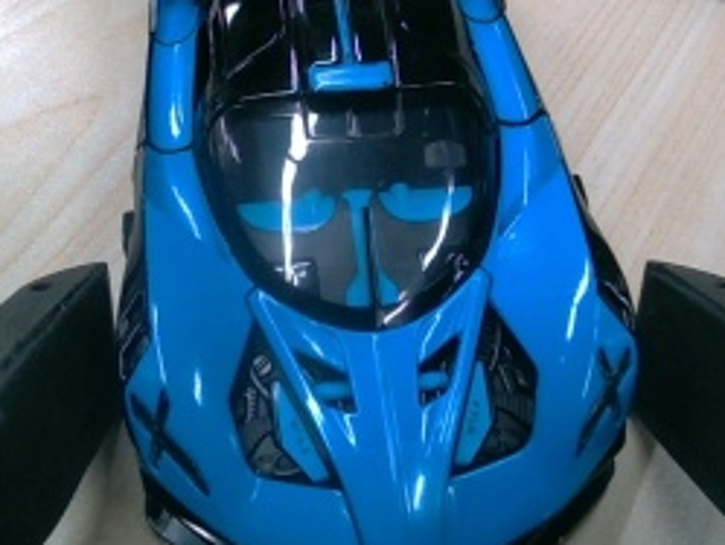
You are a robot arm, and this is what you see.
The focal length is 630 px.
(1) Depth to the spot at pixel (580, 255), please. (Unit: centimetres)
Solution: About 8 centimetres
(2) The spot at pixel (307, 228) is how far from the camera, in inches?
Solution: About 3 inches
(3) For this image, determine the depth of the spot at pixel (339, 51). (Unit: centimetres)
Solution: About 8 centimetres
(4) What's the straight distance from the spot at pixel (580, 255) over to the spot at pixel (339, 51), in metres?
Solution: About 0.04 metres
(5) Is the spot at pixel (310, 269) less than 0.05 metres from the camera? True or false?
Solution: False
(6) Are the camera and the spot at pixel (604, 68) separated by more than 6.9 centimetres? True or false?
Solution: True
